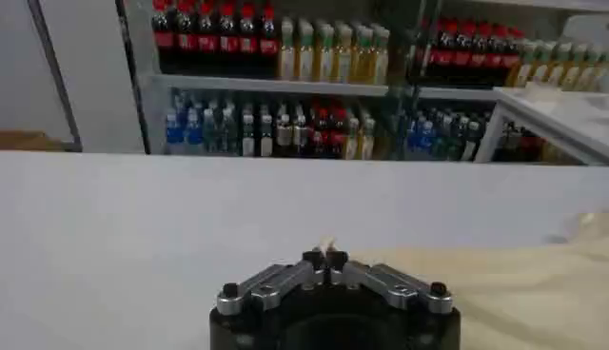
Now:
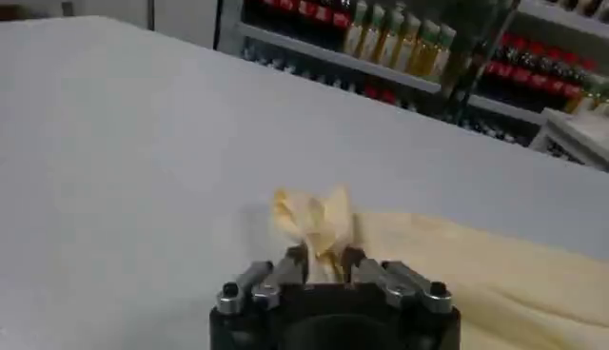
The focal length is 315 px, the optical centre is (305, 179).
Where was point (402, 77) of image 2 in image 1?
[346, 88]
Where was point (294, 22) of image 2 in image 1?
[219, 60]
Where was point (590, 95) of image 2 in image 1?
[527, 62]
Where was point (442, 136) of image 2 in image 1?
[423, 188]
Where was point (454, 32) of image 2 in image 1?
[387, 32]
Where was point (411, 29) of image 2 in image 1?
[344, 39]
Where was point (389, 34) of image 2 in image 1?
[323, 49]
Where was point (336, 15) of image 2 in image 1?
[263, 43]
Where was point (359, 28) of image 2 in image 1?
[290, 50]
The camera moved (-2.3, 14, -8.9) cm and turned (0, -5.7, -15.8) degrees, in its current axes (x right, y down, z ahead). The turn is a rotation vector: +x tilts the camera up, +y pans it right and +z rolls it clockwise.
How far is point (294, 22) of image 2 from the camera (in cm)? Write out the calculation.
Same point in image 1: (219, 60)
Lens distortion: small
With the camera's turn undone = (219, 60) rotated by (0, 5.7, 15.8) degrees = (286, 48)
Shift in y = 48 - 22 = 26 px
Pixels from centre = 48 - 179 = -131 px
Depth = (focal length × move down - pixels from centre × move ahead) / shift = (315 × 14 - (-131) × (-8.9)) / 26 = (4410 - 1165.9) / 26 = 3244.1 / 26 = 124.8 cm
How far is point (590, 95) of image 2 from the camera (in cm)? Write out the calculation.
Same point in image 1: (527, 62)
Lens distortion: small
With the camera's turn undone = (527, 62) rotated by (0, 5.7, 15.8) degrees = (604, 127)
Shift in y = 127 - 95 = 32 px
Pixels from centre = 127 - 179 = -52 px
Depth = (focal length × move down - pixels from centre × move ahead) / shift = (315 × 14 - (-52) × (-8.9)) / 32 = (4410 - 462.8) / 32 = 3947.2 / 32 = 123.3 cm
